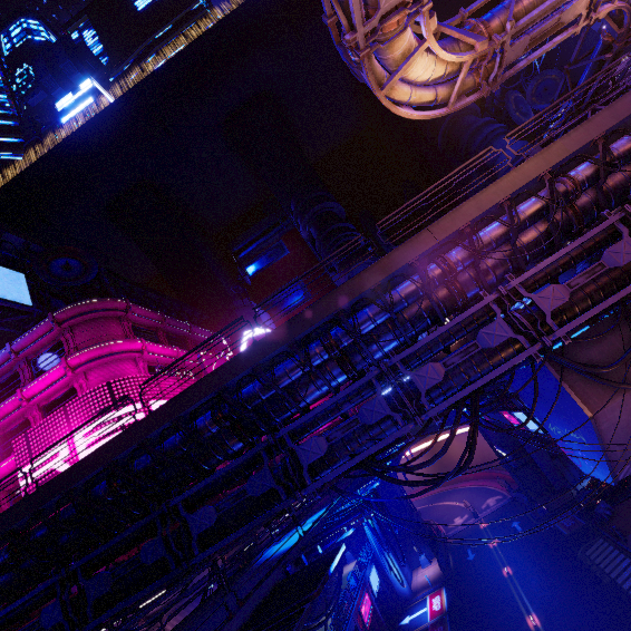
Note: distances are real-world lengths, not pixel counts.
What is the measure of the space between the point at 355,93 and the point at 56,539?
7515 cm

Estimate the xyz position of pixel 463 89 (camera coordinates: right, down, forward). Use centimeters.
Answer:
(622, -951, 1467)

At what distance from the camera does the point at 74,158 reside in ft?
190

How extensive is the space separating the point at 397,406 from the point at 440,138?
172ft

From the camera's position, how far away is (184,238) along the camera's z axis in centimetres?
6353

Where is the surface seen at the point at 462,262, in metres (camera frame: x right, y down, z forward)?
(5.17, -1.88, 12.41)

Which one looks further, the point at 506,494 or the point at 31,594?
the point at 506,494

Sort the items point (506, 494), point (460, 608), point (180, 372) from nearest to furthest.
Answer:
point (460, 608), point (180, 372), point (506, 494)

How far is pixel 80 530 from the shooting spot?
14738mm

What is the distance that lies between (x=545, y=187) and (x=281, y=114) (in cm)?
6091

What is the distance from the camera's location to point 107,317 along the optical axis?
110 feet

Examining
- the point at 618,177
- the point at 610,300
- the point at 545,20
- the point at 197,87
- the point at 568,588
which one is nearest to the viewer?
the point at 610,300

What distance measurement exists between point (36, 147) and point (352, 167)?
6073cm

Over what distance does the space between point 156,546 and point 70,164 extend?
64479 millimetres

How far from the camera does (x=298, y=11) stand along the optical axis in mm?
52854

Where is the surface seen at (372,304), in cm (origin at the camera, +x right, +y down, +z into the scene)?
(210, -40, 1295)

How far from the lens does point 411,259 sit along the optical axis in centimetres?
1176

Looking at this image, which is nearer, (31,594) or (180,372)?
(31,594)

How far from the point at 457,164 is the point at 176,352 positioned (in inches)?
1845

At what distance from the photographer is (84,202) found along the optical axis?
193 ft

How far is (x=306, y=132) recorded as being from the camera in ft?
225

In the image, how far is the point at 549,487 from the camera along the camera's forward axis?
129ft

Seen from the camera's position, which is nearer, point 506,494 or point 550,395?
point 550,395
